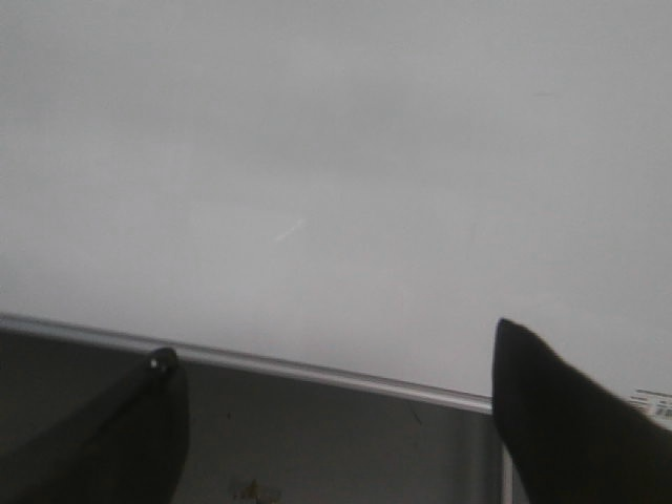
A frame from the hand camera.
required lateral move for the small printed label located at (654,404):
right
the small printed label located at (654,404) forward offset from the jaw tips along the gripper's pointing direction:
23.2 cm
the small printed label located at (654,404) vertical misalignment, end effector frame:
19.1 cm down
